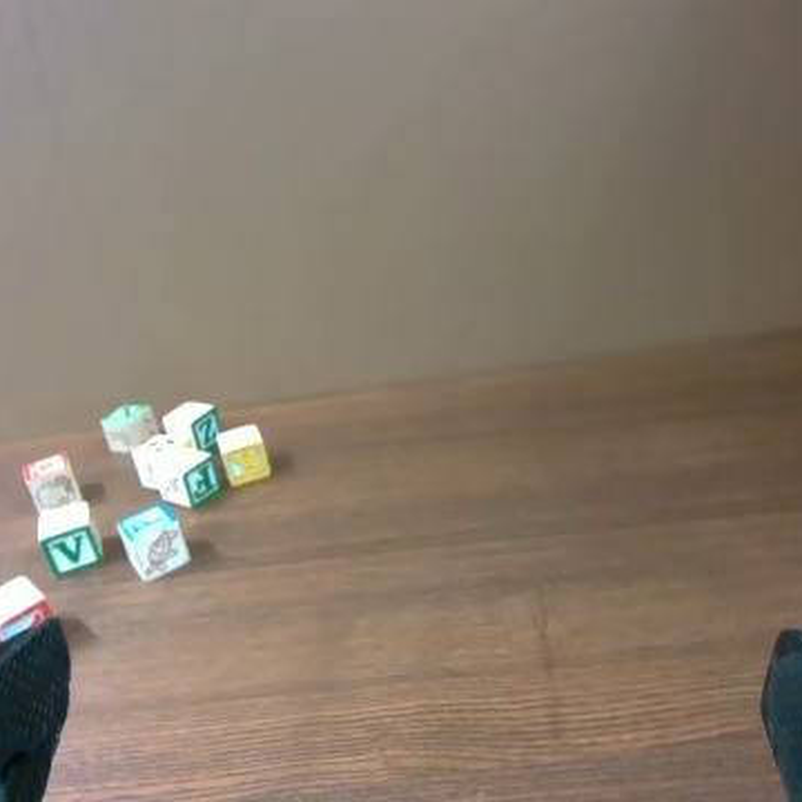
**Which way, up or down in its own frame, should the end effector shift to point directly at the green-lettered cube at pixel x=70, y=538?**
down

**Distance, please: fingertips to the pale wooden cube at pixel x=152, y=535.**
35.9cm

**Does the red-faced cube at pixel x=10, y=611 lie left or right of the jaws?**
left

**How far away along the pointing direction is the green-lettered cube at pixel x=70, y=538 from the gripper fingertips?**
28.8cm

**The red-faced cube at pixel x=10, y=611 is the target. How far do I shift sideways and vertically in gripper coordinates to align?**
20.9cm left, 17.9cm down

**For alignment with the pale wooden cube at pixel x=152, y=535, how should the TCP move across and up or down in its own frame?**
15.4cm left, 17.4cm down

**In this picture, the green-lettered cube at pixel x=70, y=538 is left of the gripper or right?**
left

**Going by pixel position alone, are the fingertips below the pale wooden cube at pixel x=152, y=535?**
yes

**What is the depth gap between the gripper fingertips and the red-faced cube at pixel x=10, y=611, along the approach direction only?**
21.4cm

